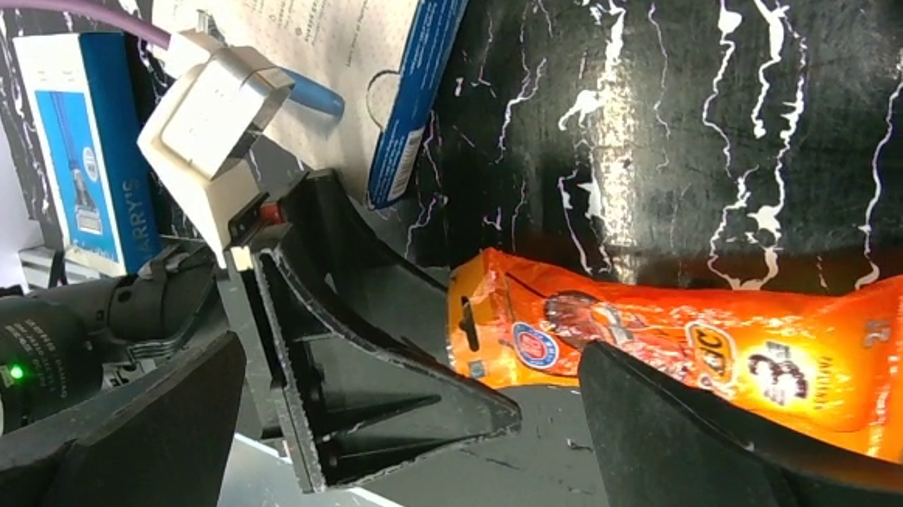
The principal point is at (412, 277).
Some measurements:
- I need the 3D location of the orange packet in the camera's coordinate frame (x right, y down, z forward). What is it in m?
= 0.128, 0.027, 0.197
